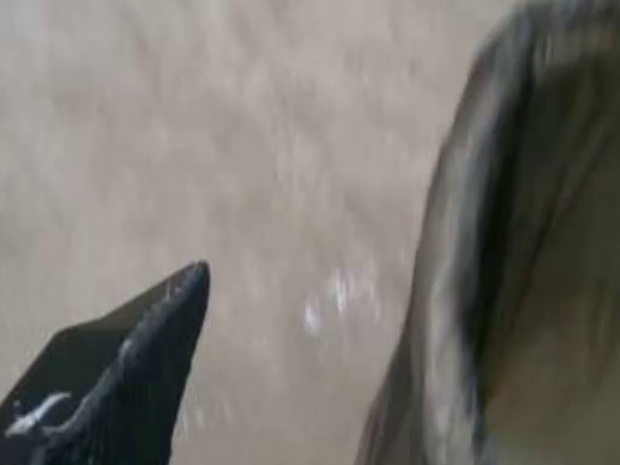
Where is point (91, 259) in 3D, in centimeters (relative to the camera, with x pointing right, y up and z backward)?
(-13.6, -1.4, -39.0)

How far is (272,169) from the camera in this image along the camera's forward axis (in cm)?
45.1

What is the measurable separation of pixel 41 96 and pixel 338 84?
224 millimetres

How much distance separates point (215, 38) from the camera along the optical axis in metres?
0.507

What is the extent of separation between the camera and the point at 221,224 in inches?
16.50

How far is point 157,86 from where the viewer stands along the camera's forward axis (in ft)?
1.546

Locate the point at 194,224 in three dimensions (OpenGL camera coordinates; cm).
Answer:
(-7.7, 0.3, -41.6)

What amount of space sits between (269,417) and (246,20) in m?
0.279

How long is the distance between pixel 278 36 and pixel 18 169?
0.218 meters

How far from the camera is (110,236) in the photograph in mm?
401

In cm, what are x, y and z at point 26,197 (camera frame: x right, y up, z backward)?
(-18.1, 1.6, -40.6)

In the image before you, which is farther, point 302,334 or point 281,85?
point 281,85

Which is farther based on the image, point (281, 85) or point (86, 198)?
point (281, 85)

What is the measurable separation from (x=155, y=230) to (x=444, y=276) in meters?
0.287

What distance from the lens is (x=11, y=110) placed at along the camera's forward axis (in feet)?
1.439

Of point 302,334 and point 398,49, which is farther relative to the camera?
point 398,49

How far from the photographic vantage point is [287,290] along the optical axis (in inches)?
15.82

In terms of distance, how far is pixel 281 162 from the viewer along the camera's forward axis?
456 millimetres

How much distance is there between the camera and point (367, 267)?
42.2cm

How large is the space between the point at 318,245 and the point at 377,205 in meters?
0.057

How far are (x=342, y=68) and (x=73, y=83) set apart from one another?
0.210 metres
